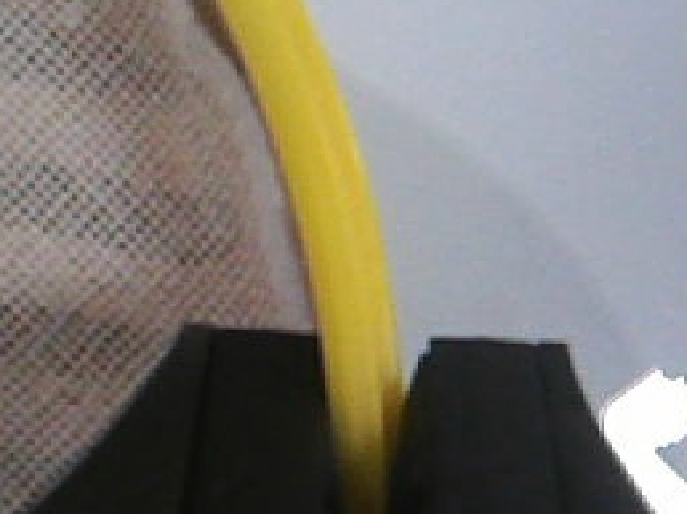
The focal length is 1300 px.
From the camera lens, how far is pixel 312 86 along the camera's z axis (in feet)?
0.356

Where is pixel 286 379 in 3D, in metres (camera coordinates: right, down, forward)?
(-0.005, 0.010, 0.109)

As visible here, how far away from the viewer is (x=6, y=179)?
139mm

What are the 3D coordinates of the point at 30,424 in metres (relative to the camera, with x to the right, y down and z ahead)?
(-0.033, 0.017, 0.141)

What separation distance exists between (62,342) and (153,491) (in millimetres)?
53

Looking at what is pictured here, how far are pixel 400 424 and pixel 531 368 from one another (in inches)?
0.48

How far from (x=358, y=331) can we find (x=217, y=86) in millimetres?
39

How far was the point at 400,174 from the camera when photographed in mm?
250

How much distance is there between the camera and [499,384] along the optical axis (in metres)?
0.109

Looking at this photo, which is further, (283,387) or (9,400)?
(9,400)

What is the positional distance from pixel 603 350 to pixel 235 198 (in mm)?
134

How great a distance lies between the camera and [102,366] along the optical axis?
0.141 meters

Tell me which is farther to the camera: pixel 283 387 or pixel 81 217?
pixel 81 217

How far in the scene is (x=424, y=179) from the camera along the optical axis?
0.250m

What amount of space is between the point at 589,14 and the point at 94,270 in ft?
0.478

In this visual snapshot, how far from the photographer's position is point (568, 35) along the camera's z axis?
0.254m

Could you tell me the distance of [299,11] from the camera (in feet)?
0.356

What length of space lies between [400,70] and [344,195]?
145mm

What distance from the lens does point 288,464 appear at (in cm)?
9.8

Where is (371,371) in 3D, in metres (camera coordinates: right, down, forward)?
(0.002, 0.009, 0.108)
